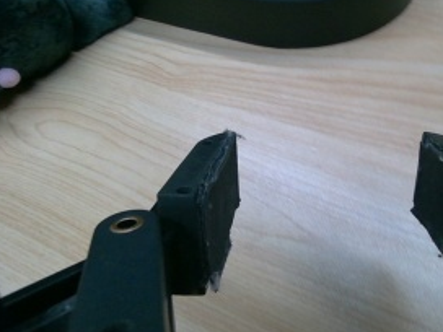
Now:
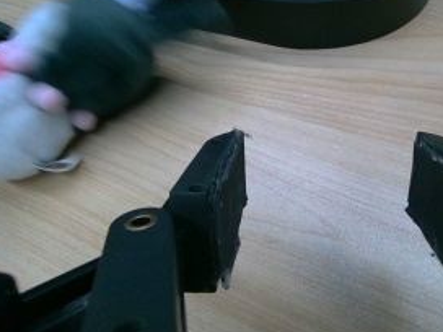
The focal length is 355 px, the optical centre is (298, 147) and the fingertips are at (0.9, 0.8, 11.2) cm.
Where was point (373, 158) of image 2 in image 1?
[352, 161]
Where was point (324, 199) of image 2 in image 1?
[301, 203]
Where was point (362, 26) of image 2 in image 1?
[345, 26]
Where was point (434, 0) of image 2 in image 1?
[417, 0]
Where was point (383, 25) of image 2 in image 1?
[366, 24]
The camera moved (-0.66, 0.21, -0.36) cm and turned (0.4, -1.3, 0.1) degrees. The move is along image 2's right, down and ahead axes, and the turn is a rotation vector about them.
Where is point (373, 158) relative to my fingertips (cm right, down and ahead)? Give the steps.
Same point in image 1: (352, 161)
Lens distortion: small
Corrected for the turn = (352, 161) rotated by (-0.4, 1.3, -0.1) degrees = (360, 163)
Disparity in x = 360 - 373 = -13 px
Pixels from centre = 360 - 298 = 62 px
Depth = (focal length * move right - pixels from centre * move ahead) / disparity = (355 * (-0.66) - 62 * (-0.36)) / (-13) = (-234.3 - (-22.32)) / (-13) = -211.98 / (-13) = 16.3 cm
Right of the camera = (x - centre x) * depth / focal length = (373 - 298) * 16.3 / 355 = 3.4 cm
Down from the camera = (y - centre y) * depth / focal length = (158 - 147) * 16.3 / 355 = 0.5 cm
Offset = (right, down, depth) - fingertips = (3.4, 0.5, 16.3) - (0.9, 0.8, 11.2) = (2.5, -0.3, 5.1) cm
Between the fingers? no
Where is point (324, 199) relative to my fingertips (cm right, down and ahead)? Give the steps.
Same point in image 1: (301, 203)
Lens distortion: small
Corrected for the turn = (301, 203) rotated by (-0.4, 1.3, -0.1) degrees = (309, 206)
Disparity in x = 309 - 324 = -15 px
Pixels from centre = 309 - 298 = 11 px
Depth = (focal length * move right - pixels from centre * move ahead) / disparity = (355 * (-0.66) - 11 * (-0.36)) / (-15) = (-234.3 - (-3.96)) / (-15) = -230.34 / (-15) = 15.4 cm
Right of the camera = (x - centre x) * depth / focal length = (324 - 298) * 15.4 / 355 = 1.1 cm
Down from the camera = (y - centre y) * depth / focal length = (199 - 147) * 15.4 / 355 = 2.3 cm
Offset = (right, down, depth) - fingertips = (1.1, 2.3, 15.4) - (0.9, 0.8, 11.2) = (0.2, 1.5, 4.2) cm
Between the fingers? no
